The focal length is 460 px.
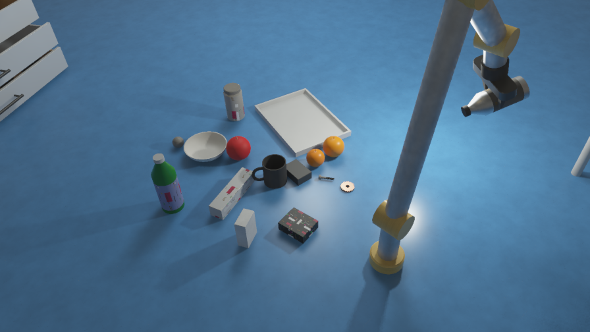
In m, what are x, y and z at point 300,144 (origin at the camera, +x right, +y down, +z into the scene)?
(0.019, -0.074, 1.581)

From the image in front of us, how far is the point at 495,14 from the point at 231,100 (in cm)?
95.7

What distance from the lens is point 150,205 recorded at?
4.583 feet

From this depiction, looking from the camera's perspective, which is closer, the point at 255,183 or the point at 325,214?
the point at 325,214

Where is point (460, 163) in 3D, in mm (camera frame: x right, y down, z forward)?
(543, -10, 1493)

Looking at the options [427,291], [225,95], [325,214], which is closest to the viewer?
[427,291]

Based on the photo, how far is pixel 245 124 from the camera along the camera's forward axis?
1.68 m

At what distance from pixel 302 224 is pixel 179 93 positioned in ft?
2.87

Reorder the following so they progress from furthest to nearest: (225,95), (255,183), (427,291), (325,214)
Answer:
1. (225,95)
2. (255,183)
3. (325,214)
4. (427,291)

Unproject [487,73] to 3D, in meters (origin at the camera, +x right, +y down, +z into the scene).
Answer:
(0.471, -0.226, 1.116)

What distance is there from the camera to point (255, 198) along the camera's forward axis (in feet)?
4.61

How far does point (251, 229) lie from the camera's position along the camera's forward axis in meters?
1.25

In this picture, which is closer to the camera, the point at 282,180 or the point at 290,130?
the point at 282,180

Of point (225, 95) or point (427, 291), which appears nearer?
point (427, 291)

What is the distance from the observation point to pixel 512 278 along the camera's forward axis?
1.17 meters

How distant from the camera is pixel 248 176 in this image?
4.654 ft

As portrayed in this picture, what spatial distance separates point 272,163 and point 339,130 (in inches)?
12.42

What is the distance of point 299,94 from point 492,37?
3.000 feet

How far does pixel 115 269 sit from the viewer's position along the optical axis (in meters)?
1.23

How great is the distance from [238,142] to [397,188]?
63.2cm

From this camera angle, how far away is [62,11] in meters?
2.46

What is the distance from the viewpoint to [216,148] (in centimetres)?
157.8

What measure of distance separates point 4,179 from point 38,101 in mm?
457
